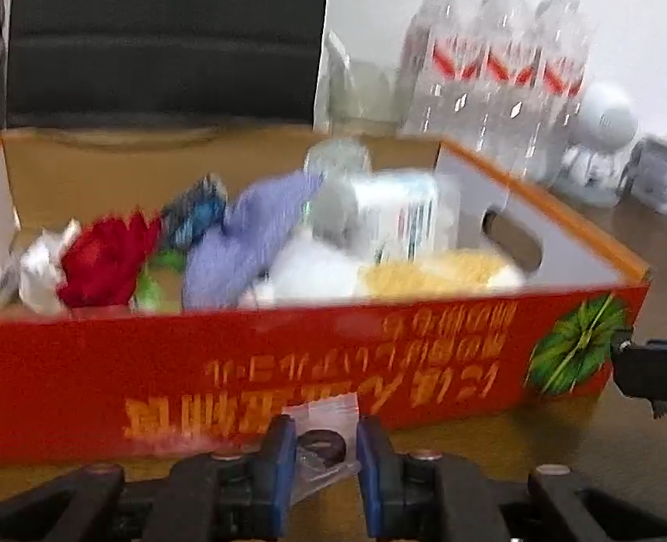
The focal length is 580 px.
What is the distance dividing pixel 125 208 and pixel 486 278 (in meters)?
0.246

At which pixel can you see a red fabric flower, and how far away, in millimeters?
(109, 260), 222 millimeters

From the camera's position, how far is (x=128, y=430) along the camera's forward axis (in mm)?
195

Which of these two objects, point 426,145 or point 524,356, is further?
point 426,145

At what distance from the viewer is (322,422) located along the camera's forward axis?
144mm

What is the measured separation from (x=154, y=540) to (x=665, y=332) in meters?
0.382

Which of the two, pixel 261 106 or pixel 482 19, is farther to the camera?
pixel 482 19

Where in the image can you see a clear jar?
(385, 213)

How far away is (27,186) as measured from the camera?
0.349 meters

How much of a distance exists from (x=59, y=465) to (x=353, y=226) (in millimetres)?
191

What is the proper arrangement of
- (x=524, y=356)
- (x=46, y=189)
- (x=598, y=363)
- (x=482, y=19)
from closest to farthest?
(x=524, y=356), (x=598, y=363), (x=46, y=189), (x=482, y=19)

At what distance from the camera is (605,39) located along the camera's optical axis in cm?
59.1

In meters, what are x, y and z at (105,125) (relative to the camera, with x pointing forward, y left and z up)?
(0.429, 0.181, 0.117)

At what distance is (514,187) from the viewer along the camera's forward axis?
0.358 metres

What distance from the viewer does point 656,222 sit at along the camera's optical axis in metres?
0.580

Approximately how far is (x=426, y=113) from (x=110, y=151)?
31.2 centimetres

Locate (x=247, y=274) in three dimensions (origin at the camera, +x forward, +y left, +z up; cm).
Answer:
(26.5, 4.0, -0.1)

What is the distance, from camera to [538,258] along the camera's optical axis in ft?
1.088

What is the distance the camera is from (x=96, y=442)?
7.62 inches

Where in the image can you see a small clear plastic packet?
(322, 451)

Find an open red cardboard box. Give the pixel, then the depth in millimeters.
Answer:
[35, 379], 172 millimeters
